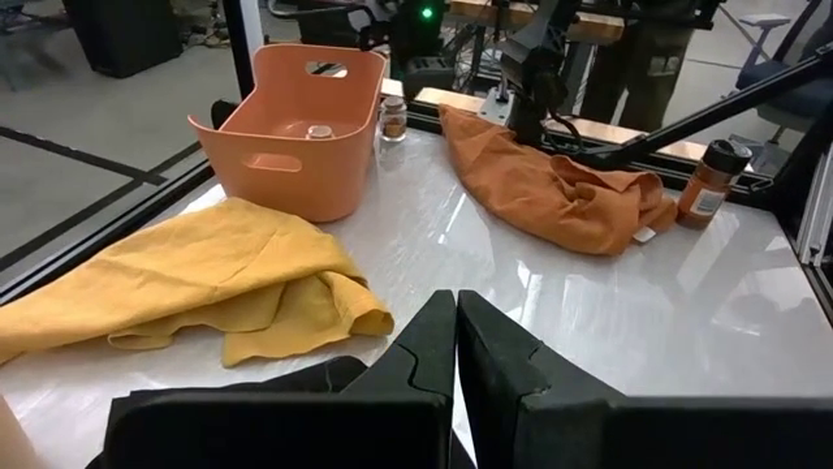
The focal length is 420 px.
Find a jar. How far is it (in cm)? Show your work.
Pixel: (726, 156)
Endpoints: (687, 226), (735, 143)
Span in pixels = sqrt((735 - 687)^2 + (226 - 143)^2) = 96 px
True span ≈ 11.2 cm
Distance from the camera = focal length * true span / span in pixels = 420 * 11.2 / 96 = 49.0 cm
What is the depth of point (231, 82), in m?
2.953
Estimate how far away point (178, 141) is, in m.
2.294
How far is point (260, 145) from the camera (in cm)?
40.9
